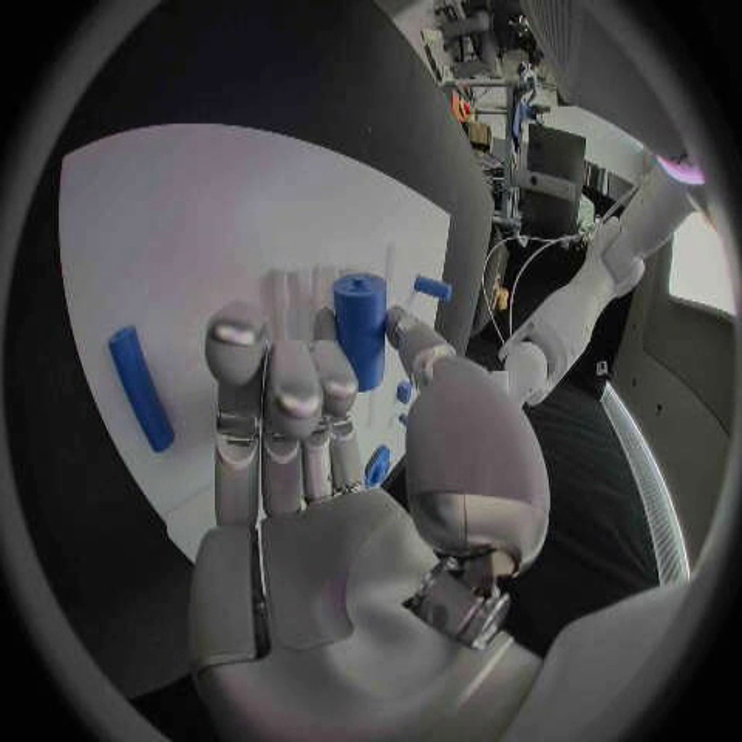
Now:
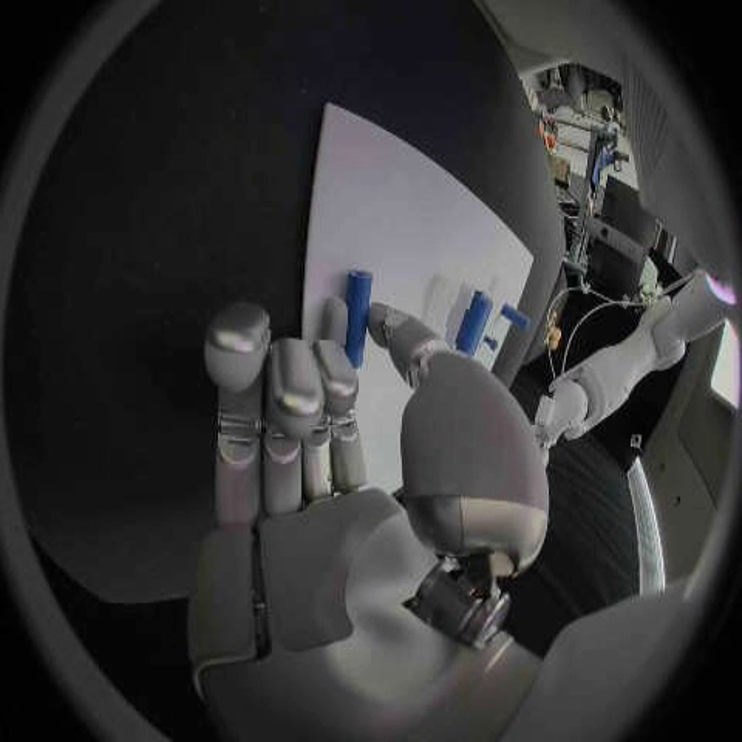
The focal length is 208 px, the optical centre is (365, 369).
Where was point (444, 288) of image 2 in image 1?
[295, 285]
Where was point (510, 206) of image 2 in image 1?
[394, 155]
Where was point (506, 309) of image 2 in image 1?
[419, 283]
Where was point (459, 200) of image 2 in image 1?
[288, 160]
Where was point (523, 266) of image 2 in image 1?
[436, 228]
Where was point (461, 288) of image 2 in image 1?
[330, 275]
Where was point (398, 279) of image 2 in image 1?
[203, 302]
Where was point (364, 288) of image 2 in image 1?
[132, 342]
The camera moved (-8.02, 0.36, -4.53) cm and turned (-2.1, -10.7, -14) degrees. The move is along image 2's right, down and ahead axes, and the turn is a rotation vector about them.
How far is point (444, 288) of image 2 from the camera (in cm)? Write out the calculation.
Same point in image 1: (295, 285)
Lens distortion: too large to triangulate
Depth by eye ≈ 17.5 cm
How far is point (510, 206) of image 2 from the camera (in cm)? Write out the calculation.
Same point in image 1: (394, 155)
Lens distortion: too large to triangulate
Depth by eye ≈ 18.4 cm
